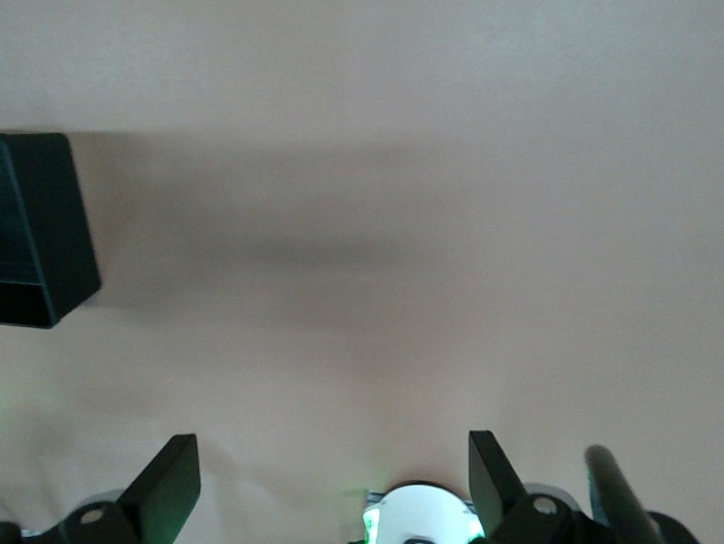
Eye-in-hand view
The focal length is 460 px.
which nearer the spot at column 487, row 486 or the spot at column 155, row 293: The spot at column 487, row 486
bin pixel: column 36, row 235
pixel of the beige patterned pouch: Beige patterned pouch not found
